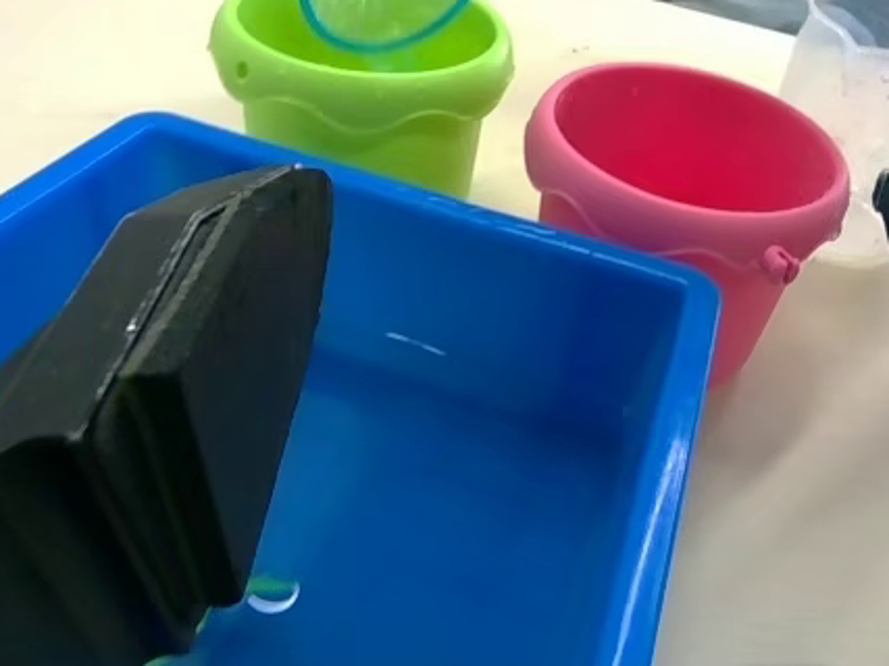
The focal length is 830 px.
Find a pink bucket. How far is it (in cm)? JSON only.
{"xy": [688, 165], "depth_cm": 34.2}
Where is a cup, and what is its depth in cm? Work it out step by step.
Position in the image: (400, 113)
Edges: (213, 25), (495, 106)
Size in the image = √((495 - 213)² + (106 - 25)²) = 293 px
True size ≈ 10.6 cm
Distance from the camera = focal length × true size / size in the image = 830 × 10.6 / 293 = 30.0 cm
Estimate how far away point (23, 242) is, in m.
0.22
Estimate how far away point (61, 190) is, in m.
0.22
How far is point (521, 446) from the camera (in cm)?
25.5
